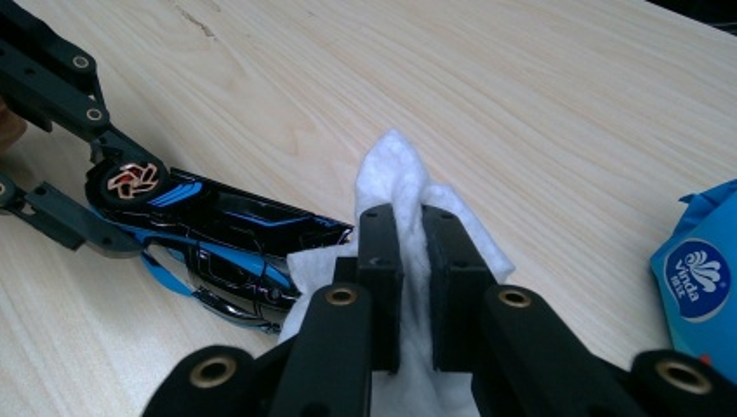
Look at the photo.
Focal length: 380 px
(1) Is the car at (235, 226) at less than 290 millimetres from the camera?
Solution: yes
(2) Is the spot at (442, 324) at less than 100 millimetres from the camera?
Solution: yes
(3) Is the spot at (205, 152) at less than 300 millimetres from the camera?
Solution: yes
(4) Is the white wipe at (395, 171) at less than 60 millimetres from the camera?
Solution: no
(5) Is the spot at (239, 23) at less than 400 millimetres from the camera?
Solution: yes
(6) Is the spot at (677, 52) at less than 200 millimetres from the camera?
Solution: no
